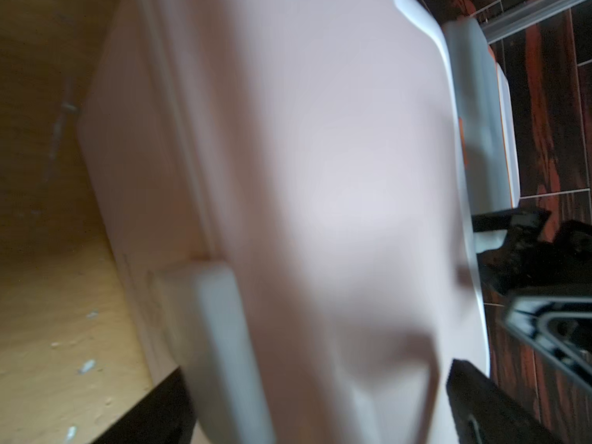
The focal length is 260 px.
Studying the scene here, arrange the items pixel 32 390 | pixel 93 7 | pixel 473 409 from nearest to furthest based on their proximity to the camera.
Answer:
pixel 473 409, pixel 32 390, pixel 93 7

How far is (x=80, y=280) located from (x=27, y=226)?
0.033 m

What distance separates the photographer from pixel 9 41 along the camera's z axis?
143 millimetres

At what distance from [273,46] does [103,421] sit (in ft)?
0.641

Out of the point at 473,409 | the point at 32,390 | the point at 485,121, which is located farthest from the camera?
the point at 485,121

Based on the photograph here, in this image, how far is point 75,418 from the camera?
0.145m

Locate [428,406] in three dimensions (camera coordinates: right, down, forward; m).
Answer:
(0.050, 0.065, 0.093)

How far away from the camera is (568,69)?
18.65 inches

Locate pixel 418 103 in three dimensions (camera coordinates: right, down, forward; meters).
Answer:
(0.045, -0.041, 0.093)

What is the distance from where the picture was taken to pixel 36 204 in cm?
14.3

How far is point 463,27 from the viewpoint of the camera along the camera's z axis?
0.755ft

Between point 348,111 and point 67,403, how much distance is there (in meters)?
0.188

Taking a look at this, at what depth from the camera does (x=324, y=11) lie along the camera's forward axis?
0.065m

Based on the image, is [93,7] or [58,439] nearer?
[58,439]

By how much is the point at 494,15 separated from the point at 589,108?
0.256 meters

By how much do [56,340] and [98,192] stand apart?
73mm

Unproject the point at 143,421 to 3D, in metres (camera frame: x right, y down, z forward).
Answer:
(-0.042, 0.052, 0.077)

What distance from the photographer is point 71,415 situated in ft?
0.474

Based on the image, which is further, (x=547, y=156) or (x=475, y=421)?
(x=547, y=156)

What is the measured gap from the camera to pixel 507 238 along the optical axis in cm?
16.8

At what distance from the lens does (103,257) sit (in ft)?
0.522

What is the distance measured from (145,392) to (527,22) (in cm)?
82.1

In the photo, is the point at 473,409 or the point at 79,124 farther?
the point at 79,124
